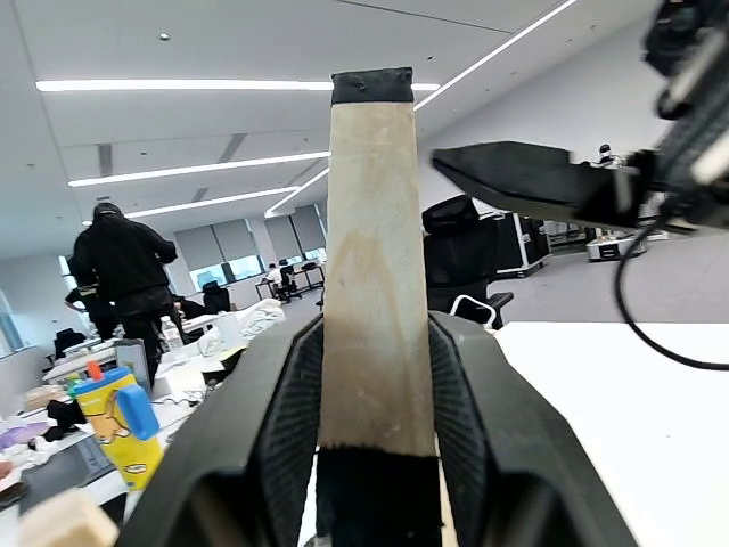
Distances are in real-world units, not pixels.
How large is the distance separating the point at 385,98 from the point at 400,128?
0.012 meters

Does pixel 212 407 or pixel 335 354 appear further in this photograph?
pixel 335 354

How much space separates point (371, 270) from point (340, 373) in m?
0.030

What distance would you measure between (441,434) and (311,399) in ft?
0.103

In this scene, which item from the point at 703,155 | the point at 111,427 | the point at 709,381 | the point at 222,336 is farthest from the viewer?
the point at 222,336

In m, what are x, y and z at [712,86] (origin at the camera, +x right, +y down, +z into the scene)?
(0.093, -0.058, 0.092)

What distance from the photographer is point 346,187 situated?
0.349ft

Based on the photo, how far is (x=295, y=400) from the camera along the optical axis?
71 mm

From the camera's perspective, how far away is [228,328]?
147.0 centimetres

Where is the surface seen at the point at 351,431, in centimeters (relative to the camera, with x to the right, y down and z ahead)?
(-0.5, 3.3, 8.7)

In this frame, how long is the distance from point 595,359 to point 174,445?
2.065 feet

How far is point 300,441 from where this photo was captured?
0.072 m

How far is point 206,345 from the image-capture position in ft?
5.157

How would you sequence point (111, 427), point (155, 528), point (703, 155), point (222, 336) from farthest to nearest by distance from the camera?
point (222, 336), point (111, 427), point (703, 155), point (155, 528)

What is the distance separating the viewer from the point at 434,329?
87mm

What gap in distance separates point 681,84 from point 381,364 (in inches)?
4.78

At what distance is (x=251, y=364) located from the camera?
71 millimetres

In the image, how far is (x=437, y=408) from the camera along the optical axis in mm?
83

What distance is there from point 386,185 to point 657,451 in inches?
16.48

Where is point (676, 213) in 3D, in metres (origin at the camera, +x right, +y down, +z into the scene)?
(0.088, -0.025, 0.100)

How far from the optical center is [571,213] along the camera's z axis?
11.6 centimetres

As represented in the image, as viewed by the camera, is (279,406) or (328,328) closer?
(279,406)
